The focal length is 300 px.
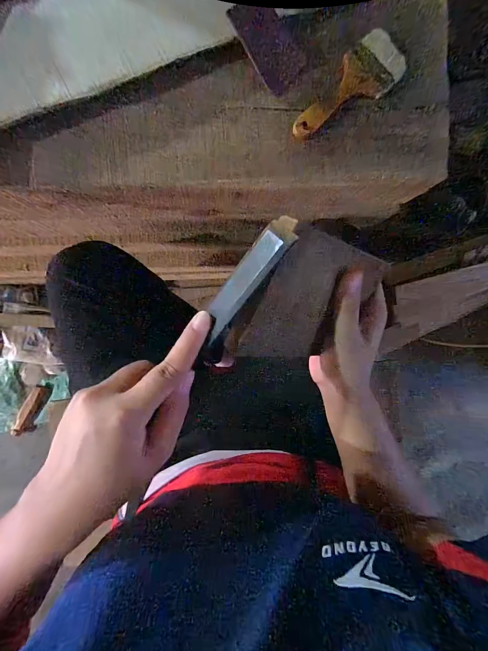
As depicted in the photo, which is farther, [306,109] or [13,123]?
[306,109]

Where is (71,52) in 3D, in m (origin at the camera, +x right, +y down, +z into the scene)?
(-0.203, -0.322, 0.351)

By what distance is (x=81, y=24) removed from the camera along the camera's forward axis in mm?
349

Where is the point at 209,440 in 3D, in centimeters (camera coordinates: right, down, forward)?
(-4.1, 13.5, 34.9)

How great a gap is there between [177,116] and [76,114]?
12.2cm

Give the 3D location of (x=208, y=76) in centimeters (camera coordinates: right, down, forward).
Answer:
(-4.7, -32.8, 39.4)

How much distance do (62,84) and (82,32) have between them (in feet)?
0.203

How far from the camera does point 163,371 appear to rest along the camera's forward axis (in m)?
0.197

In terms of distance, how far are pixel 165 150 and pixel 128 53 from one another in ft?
0.360

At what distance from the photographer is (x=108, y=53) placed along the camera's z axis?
36.0cm

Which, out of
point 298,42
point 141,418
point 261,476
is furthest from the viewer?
point 298,42

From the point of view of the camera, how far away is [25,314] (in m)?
0.918

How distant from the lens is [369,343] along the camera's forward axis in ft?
0.901

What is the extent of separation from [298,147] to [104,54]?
0.261 meters

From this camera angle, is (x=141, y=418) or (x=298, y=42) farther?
(x=298, y=42)

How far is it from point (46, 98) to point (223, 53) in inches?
8.93

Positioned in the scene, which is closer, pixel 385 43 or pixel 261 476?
pixel 261 476

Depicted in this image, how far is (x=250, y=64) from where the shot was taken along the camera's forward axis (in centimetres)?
39.3

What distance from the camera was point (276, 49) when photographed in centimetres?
39.1

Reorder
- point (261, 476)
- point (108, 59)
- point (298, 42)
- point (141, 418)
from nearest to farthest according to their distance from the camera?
point (141, 418) < point (261, 476) < point (108, 59) < point (298, 42)

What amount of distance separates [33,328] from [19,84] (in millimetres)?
773

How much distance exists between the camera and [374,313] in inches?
10.81

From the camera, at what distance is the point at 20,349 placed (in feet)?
3.104
